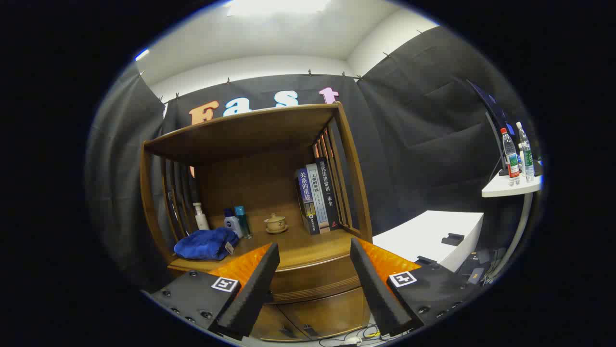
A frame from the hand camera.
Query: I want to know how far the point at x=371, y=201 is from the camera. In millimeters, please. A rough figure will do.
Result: 1201
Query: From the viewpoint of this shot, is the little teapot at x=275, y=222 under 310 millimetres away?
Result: No.
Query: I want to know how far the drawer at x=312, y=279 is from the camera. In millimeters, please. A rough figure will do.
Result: 316
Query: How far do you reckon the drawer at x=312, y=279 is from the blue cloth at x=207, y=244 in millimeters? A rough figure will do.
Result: 311
